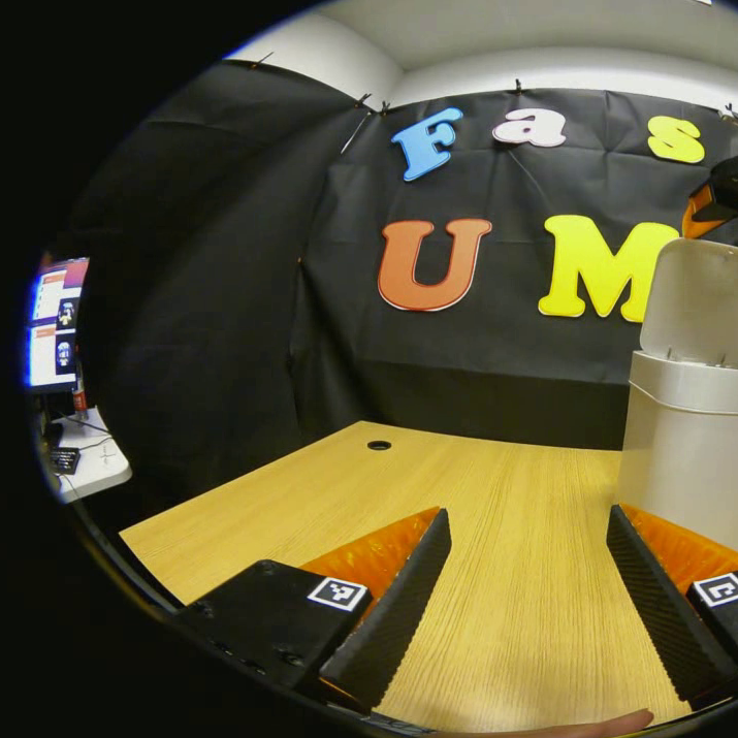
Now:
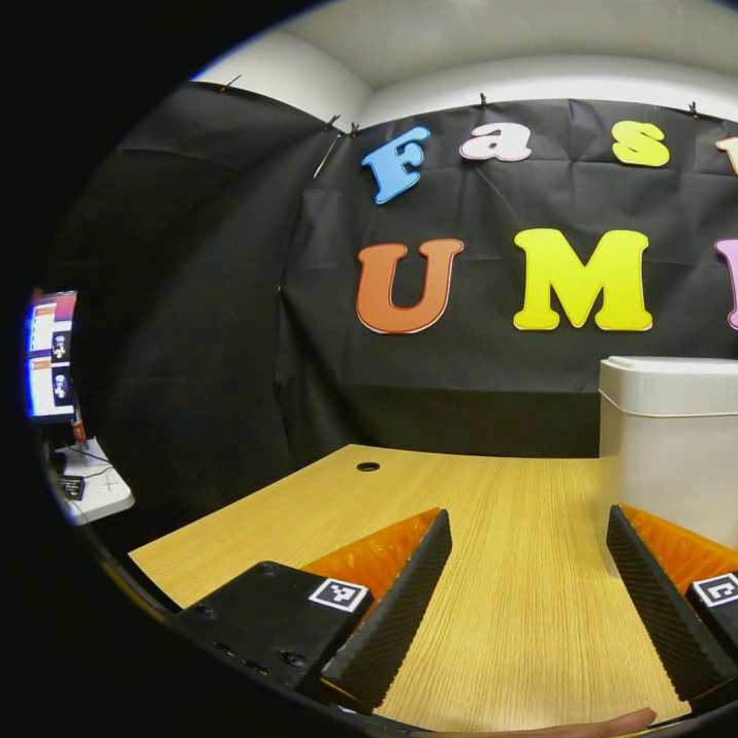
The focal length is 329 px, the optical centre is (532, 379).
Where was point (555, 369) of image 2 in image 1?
[578, 356]
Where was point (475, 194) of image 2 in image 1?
[506, 177]
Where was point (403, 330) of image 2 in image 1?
[424, 308]
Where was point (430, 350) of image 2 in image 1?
[452, 329]
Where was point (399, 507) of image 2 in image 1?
[409, 491]
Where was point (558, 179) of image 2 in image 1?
[592, 167]
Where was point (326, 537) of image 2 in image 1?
[332, 519]
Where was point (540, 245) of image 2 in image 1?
[570, 231]
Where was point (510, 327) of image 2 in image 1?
[534, 312]
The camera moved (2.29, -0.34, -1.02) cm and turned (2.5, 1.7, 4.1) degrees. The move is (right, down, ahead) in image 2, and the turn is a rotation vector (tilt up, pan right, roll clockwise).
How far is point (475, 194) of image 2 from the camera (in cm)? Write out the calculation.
Match in image 1: (506, 177)
Lens distortion: too large to triangulate
Estimated depth ≈ 72.5 cm
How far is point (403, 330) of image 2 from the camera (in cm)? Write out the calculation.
Match in image 1: (424, 308)
Lens distortion: too large to triangulate
Estimated depth ≈ 70.8 cm
